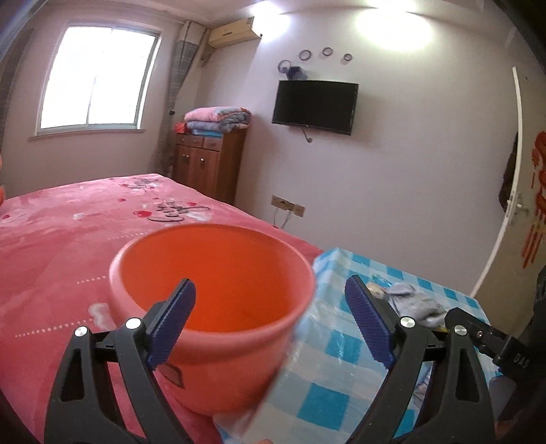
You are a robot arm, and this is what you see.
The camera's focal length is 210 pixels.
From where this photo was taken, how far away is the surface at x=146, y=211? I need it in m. about 0.820 m
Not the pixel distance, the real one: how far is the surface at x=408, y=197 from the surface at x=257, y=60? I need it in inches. about 77.6 in
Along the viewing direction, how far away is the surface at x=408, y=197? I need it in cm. about 126.6 cm
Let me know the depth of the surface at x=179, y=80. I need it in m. about 2.002 m
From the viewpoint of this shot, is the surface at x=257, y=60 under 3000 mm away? yes
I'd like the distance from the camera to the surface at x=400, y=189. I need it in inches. about 50.8 in
